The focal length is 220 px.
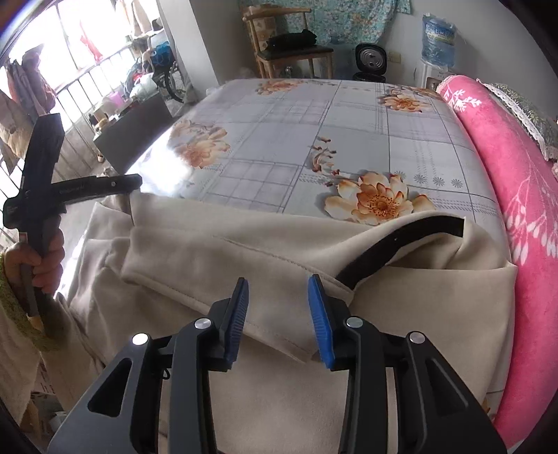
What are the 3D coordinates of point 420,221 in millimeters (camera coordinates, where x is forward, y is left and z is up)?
(128, -103, 7)

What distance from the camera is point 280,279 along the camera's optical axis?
137 millimetres

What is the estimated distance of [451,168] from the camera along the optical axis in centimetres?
18.8

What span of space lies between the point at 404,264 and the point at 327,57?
50.36 inches

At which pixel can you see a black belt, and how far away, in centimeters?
(411, 234), 12.7 centimeters

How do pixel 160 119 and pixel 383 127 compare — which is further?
pixel 160 119

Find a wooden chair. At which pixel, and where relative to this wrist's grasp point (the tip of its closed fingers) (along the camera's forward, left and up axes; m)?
(298,55), offset (0.750, -0.115, 1.001)

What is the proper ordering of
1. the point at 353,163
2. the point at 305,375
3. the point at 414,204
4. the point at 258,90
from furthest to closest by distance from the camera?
the point at 258,90 → the point at 353,163 → the point at 414,204 → the point at 305,375

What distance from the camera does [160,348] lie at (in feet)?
0.22

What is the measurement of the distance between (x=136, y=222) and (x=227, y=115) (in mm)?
279

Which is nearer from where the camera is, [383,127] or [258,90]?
[383,127]

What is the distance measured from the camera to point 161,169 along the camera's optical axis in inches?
11.90

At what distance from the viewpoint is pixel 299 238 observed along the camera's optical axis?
0.501 ft

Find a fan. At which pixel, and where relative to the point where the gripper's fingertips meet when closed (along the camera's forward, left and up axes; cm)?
(369, 59), offset (92.7, -66.4, 126.2)

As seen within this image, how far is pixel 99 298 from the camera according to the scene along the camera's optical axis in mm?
155

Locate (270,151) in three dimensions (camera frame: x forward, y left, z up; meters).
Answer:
(0.267, 0.008, 0.104)

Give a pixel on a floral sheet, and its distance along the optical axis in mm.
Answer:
(279,139), 280 mm

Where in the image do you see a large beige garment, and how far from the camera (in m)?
(244,251), 0.150 m

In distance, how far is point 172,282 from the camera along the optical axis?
0.15 m

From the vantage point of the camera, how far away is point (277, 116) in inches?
12.63

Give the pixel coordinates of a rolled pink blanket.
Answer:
(505, 174)

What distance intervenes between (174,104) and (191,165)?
188.3cm

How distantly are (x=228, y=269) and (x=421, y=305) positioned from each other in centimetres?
13.6
